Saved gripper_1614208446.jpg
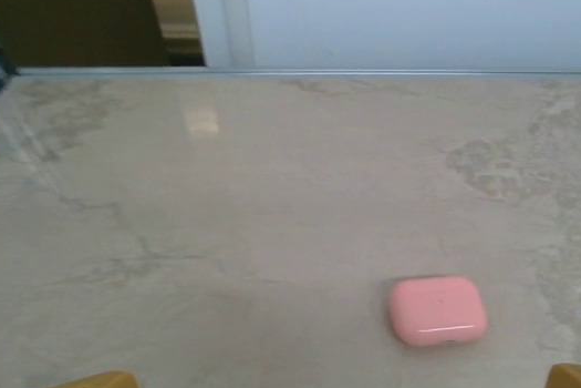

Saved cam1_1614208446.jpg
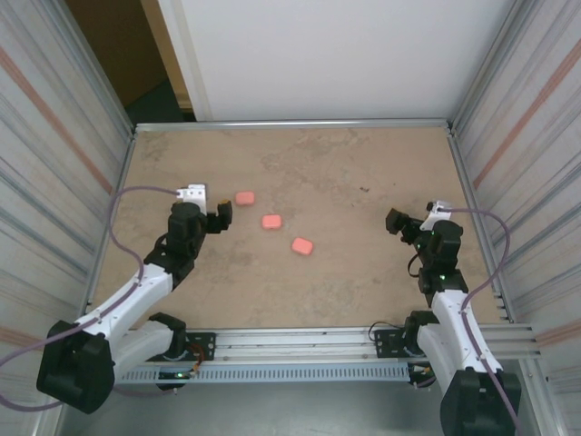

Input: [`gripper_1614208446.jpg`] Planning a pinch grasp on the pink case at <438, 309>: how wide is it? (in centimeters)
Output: 4.3 centimeters.
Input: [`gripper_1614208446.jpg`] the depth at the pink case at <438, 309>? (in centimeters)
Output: 27.1 centimeters.
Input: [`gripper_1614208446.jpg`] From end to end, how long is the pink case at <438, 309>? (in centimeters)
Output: 6.1 centimeters.
